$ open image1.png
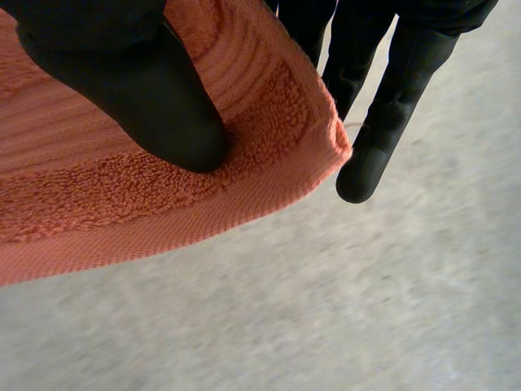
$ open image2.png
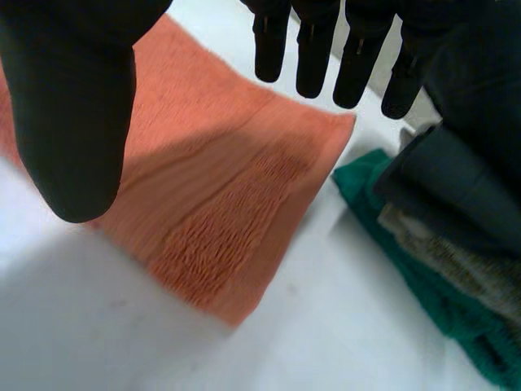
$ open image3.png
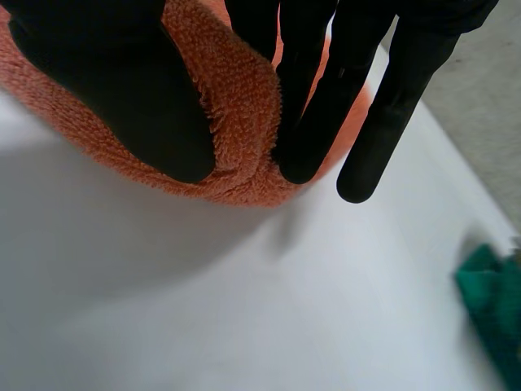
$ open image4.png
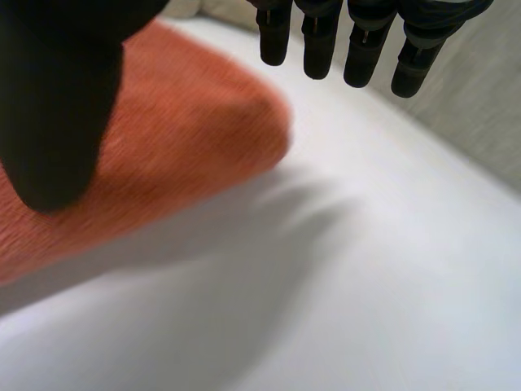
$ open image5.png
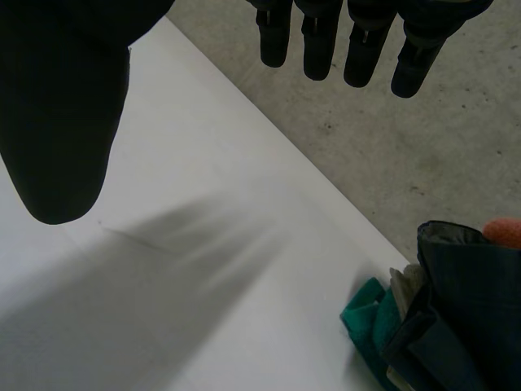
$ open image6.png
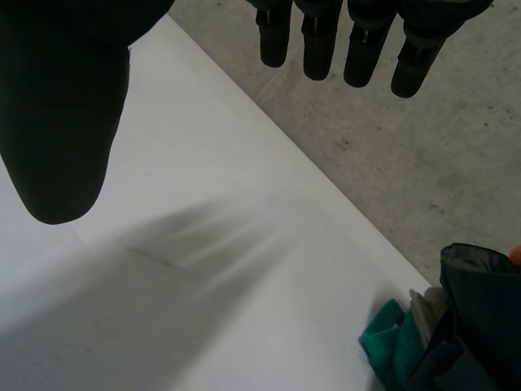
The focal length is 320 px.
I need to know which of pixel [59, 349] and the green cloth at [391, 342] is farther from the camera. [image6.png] The more distant is the green cloth at [391, 342].
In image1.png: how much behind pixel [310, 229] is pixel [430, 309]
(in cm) It's 11.4cm deeper.
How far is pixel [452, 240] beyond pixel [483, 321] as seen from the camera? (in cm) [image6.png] Pixel [452, 240] sits 37.2cm further back.
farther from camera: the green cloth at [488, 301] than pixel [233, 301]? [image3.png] Yep
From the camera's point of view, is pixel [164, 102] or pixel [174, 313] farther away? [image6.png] Pixel [164, 102] is further.
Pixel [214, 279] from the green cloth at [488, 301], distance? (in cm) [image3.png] It's about 23.6cm.
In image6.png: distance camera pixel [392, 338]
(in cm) Pixel [392, 338] sits about 30.6cm away.
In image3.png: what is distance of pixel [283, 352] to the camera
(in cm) It's roughly 13.2cm from the lens.
